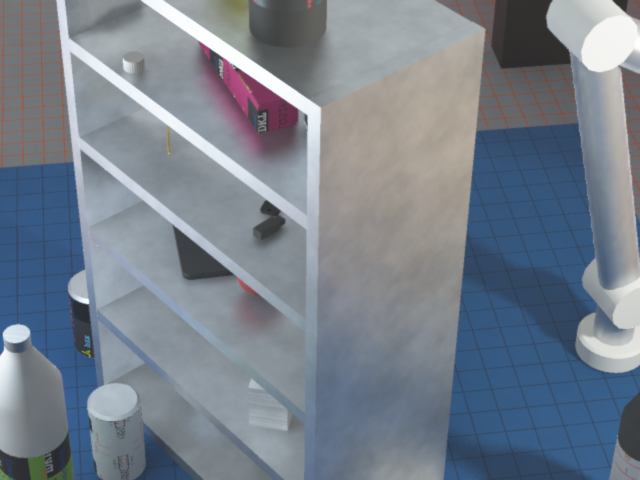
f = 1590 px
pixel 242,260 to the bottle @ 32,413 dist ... 0.32 m
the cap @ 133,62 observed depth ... 1.72 m
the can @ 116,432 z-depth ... 1.96 m
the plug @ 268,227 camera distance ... 1.73 m
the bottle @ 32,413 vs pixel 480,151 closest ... the bottle @ 32,413
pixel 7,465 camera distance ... 1.87 m
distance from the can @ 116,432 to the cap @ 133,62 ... 0.49 m
